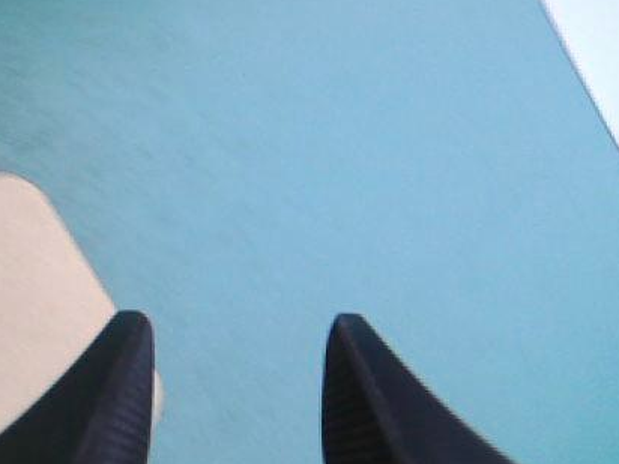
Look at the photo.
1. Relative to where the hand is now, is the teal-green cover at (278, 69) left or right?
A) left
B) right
B)
